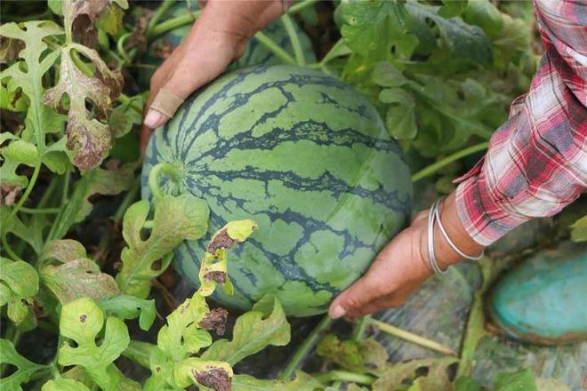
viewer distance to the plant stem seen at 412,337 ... 107.2 centimetres.
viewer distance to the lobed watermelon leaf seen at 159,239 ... 89.1 centimetres.
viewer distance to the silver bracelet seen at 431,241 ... 90.0 centimetres.
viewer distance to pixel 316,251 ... 88.6 centimetres.
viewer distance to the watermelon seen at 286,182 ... 87.6 centimetres.
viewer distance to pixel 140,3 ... 113.5 centimetres.
